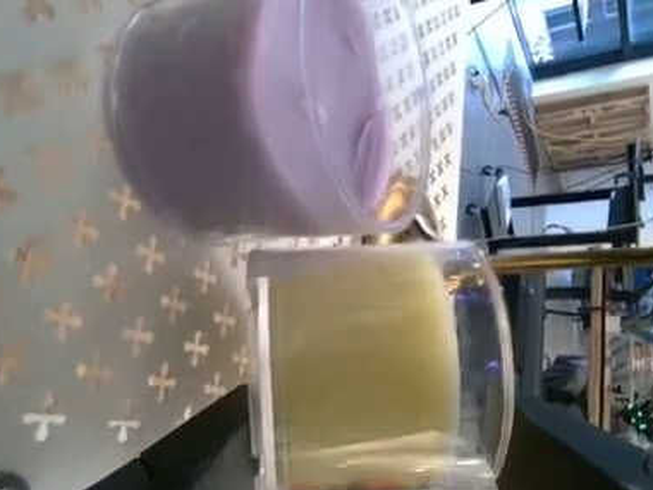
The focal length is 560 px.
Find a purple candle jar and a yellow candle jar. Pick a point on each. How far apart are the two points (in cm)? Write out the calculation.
Purple candle jar: at (268, 117), depth: about 8.9 cm
Yellow candle jar: at (382, 375), depth: about 9.2 cm
Offset in the image plane: about 4.6 cm
Depth offset = 9.2 - 8.9 = 0.3 cm
Distance = sqrt(offset in the image plane^2 + depth offset^2) = sqrt(4.6^2 + 0.3^2) = 4.6 cm
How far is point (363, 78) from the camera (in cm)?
10.8
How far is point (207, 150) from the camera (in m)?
0.095
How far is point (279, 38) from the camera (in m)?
0.088
